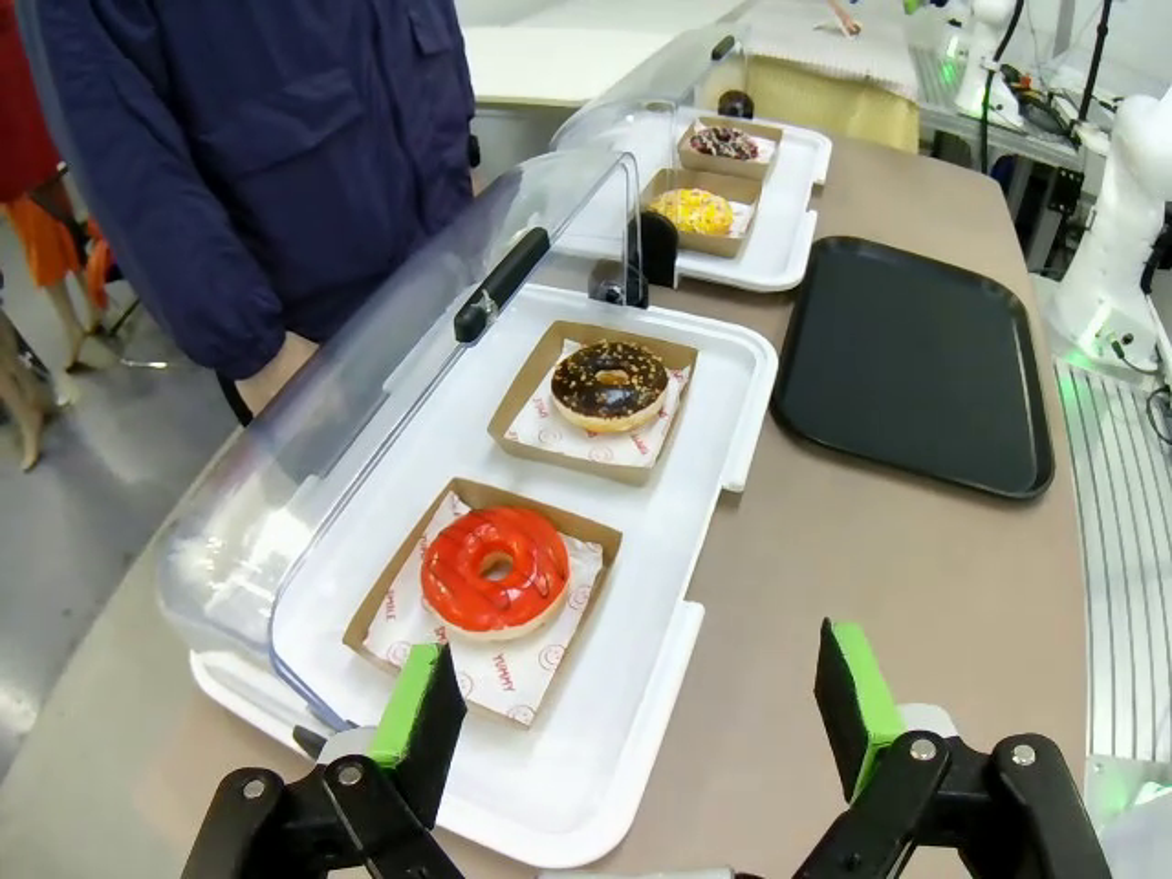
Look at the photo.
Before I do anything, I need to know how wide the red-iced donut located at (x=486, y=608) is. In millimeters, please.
94
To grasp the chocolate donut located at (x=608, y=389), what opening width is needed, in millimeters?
93
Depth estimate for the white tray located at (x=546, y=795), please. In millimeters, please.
348
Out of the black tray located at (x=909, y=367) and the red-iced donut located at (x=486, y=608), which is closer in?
red-iced donut
